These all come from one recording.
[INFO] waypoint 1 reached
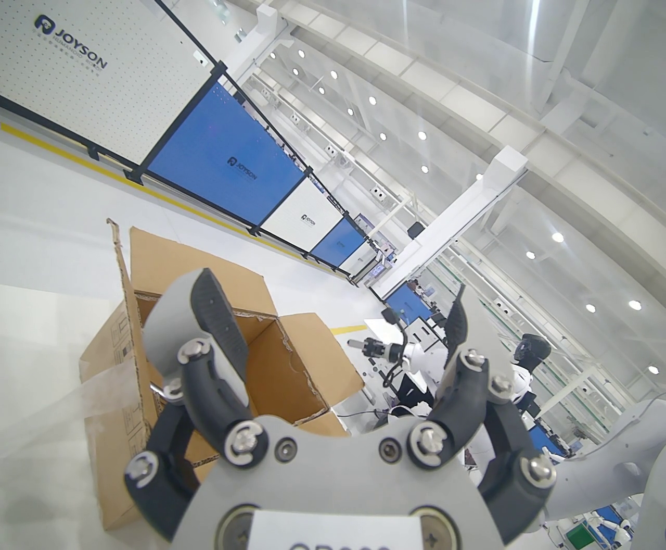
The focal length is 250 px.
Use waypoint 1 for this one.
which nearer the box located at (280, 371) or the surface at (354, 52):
the box located at (280, 371)
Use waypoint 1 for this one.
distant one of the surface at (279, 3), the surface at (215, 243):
the surface at (279, 3)
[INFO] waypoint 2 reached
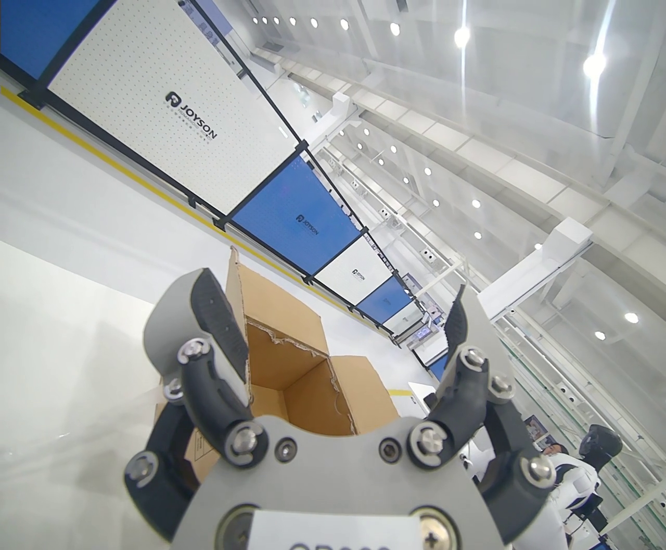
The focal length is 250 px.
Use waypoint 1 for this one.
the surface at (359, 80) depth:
8.6 m
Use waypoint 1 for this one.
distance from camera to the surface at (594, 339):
7.9 m
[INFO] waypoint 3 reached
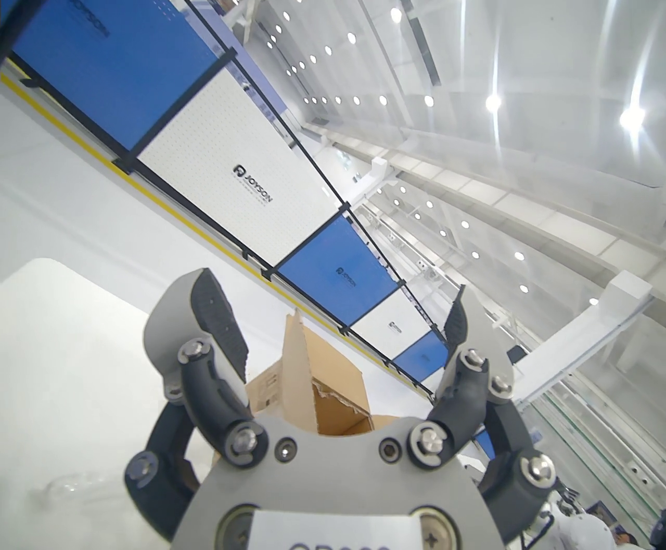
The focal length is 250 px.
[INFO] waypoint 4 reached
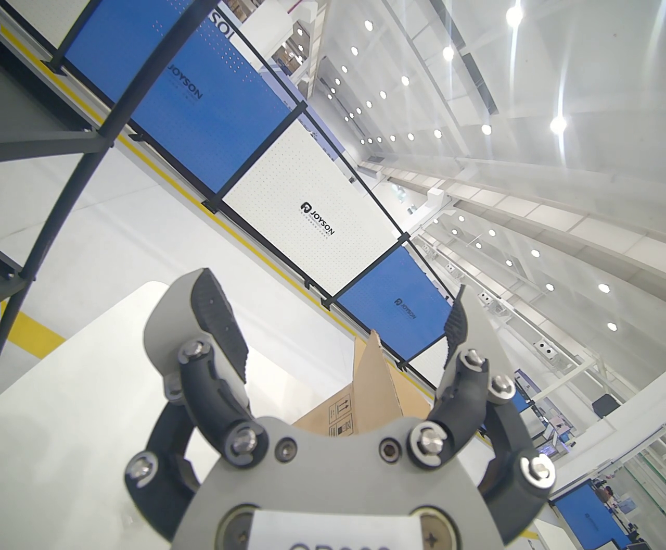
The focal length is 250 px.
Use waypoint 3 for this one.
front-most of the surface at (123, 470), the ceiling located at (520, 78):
the surface at (123, 470)
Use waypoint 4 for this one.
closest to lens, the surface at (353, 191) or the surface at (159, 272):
the surface at (159, 272)
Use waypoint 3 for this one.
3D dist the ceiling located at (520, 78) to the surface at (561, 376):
7.7 m
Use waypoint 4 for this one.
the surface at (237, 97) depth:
1.8 m
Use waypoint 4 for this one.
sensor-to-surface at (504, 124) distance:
7.4 m
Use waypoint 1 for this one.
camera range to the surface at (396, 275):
8.1 m
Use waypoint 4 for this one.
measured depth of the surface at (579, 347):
7.4 m
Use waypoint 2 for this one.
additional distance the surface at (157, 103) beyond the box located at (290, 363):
1.1 m
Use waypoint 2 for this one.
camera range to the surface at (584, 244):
6.1 m
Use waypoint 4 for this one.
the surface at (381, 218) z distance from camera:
2.4 m
